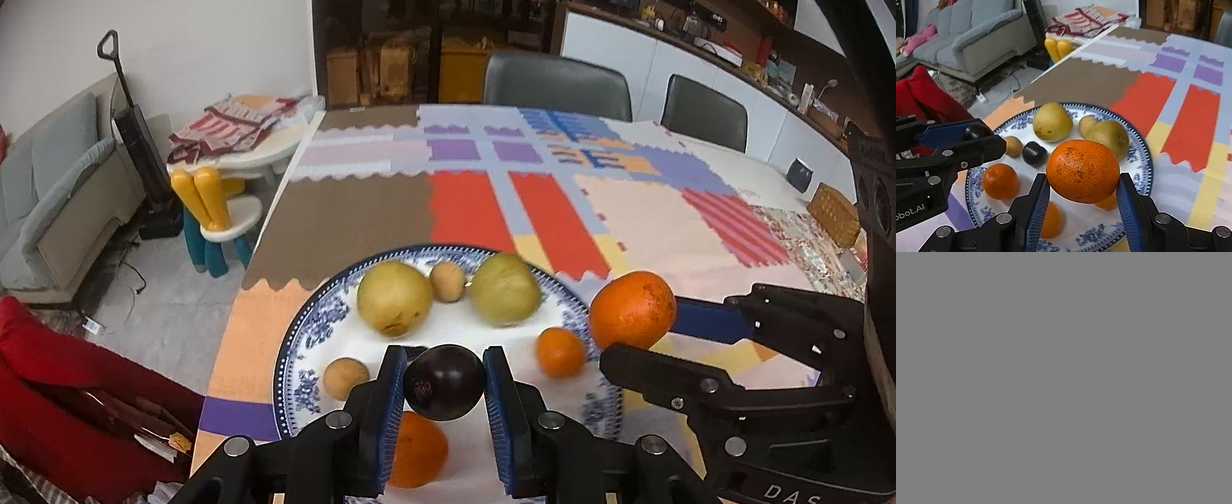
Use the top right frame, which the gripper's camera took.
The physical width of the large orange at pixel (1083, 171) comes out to 3.9 cm.
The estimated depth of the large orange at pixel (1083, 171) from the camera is 10.3 cm.
